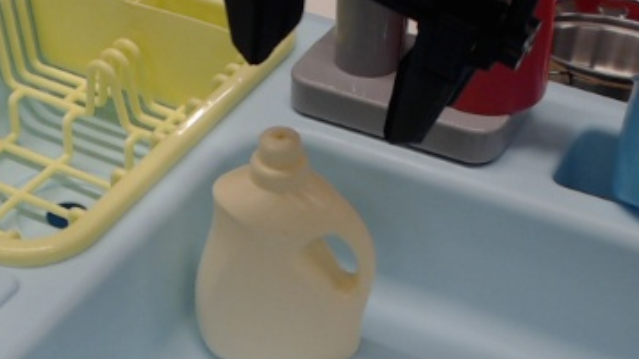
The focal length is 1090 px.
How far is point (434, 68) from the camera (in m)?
0.278
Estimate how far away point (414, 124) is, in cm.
29.8
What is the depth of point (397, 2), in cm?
28.4
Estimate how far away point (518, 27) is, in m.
0.270
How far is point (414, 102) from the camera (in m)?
0.291
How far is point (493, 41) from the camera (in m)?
0.272
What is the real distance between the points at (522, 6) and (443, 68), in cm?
2.4
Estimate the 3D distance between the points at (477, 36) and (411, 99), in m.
0.027
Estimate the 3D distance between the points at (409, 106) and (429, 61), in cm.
1.9
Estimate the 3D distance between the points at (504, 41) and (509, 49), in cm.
0.2
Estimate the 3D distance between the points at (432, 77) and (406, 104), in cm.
1.5
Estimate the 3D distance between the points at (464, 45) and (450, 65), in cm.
0.7
